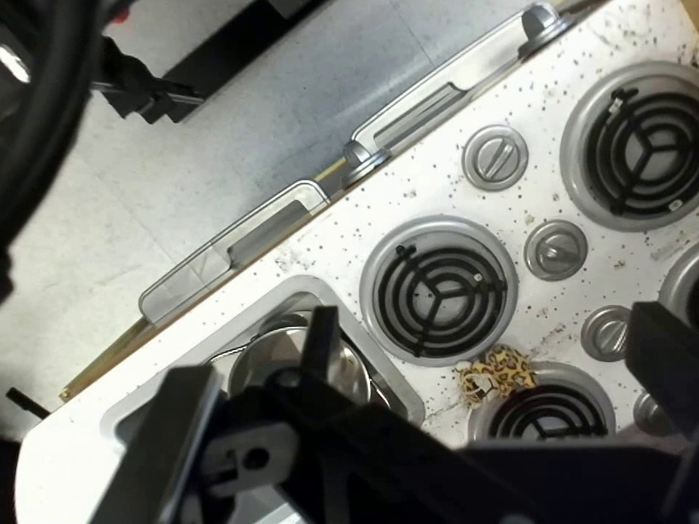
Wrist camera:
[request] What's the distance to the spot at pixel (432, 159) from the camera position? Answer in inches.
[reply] The depth is 17.0 inches.
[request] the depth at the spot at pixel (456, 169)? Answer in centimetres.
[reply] 43.1 centimetres.
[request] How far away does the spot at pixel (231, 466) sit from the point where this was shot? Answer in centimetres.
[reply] It's 11.2 centimetres away.
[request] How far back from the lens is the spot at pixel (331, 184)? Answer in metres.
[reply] Estimated at 0.608 metres.
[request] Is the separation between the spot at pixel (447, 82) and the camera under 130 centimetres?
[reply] Yes.
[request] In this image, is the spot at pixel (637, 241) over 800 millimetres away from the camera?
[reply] No.
